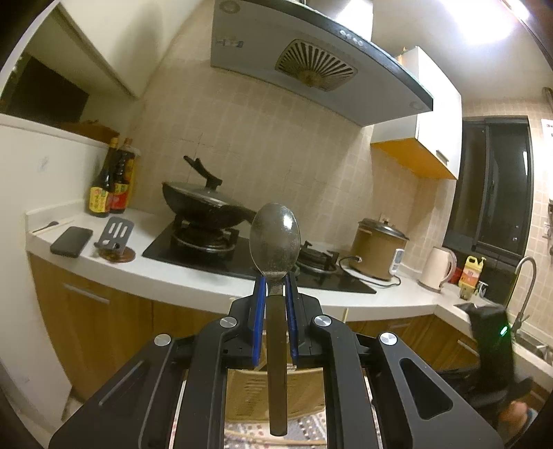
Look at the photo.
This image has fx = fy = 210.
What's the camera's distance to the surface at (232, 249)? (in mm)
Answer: about 695 millimeters
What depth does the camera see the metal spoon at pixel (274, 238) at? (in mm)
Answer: about 128 millimeters
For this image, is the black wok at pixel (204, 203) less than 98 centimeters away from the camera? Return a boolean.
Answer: true
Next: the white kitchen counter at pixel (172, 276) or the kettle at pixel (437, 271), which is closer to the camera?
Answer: the white kitchen counter
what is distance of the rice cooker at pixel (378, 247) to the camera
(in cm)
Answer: about 86.7 centimeters
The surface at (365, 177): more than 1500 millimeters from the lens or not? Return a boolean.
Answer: false
